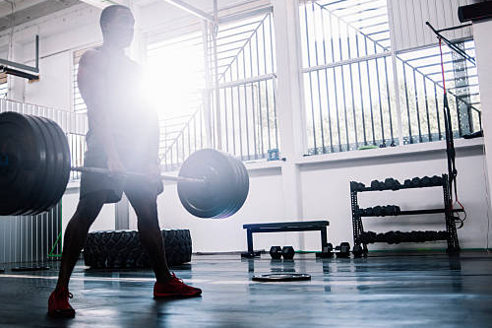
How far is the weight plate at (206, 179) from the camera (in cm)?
257.0
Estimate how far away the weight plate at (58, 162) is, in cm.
175.3
